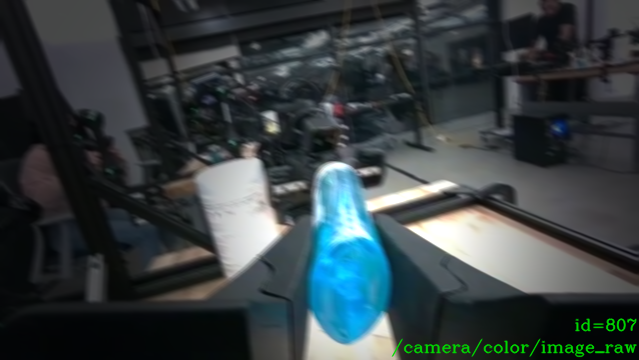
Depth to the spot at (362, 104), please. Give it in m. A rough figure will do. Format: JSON {"answer_m": 4.7}
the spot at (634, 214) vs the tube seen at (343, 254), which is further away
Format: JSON {"answer": "spot at (634, 214)"}
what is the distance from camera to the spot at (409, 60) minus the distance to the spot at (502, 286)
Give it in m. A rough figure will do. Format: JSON {"answer_m": 4.7}
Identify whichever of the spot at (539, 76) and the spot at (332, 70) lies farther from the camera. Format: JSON {"answer": "spot at (332, 70)"}
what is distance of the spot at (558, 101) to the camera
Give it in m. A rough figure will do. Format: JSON {"answer_m": 3.3}
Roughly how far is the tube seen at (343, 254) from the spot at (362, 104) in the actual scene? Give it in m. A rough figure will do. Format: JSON {"answer_m": 4.8}
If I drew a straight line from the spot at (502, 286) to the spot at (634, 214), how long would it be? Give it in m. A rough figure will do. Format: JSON {"answer_m": 2.8}
